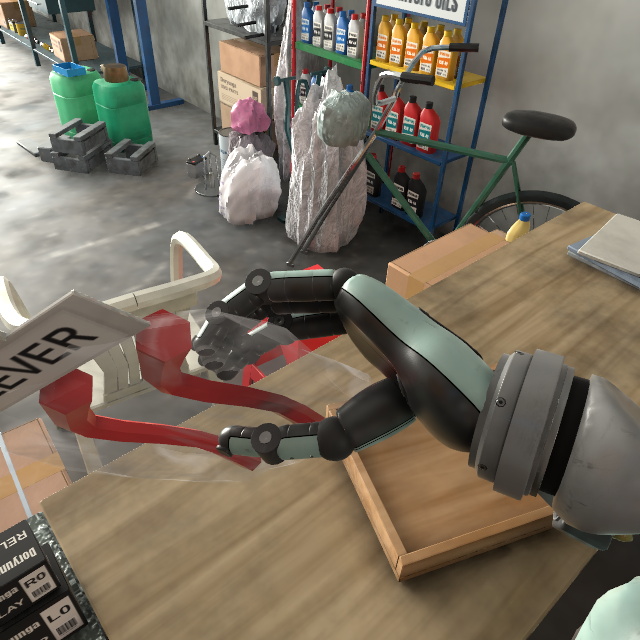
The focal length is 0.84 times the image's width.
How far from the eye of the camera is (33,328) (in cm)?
20.7

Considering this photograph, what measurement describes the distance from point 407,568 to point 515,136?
7.522ft

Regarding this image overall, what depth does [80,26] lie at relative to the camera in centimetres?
574.0

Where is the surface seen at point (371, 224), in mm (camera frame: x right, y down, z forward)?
(293, -544, 3091)

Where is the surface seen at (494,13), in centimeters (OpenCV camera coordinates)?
(75.1, -132.0, 233.7)

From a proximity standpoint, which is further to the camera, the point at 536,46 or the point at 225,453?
the point at 536,46

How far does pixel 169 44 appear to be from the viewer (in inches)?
177.12

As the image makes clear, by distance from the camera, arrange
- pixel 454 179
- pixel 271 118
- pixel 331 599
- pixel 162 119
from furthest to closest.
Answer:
pixel 162 119 → pixel 271 118 → pixel 454 179 → pixel 331 599

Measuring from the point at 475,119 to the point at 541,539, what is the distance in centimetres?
230.3

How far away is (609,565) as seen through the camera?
157.1 centimetres

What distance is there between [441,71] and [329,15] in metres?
0.76

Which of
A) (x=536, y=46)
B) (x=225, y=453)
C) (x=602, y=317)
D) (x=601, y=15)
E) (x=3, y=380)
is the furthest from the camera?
(x=536, y=46)

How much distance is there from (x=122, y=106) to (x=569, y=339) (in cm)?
339.3

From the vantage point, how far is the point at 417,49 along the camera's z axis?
2.35m

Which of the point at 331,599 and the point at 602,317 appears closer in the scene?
the point at 331,599

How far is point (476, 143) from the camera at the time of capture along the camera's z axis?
8.309 feet

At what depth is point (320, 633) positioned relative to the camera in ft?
2.07

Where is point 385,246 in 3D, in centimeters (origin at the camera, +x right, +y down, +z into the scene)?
(35.1, -39.4, 290.9)

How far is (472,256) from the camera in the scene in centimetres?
144.0

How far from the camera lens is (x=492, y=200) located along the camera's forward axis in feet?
6.91

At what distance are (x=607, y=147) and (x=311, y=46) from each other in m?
1.54

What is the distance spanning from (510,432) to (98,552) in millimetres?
654

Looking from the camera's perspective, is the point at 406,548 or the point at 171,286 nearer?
the point at 406,548
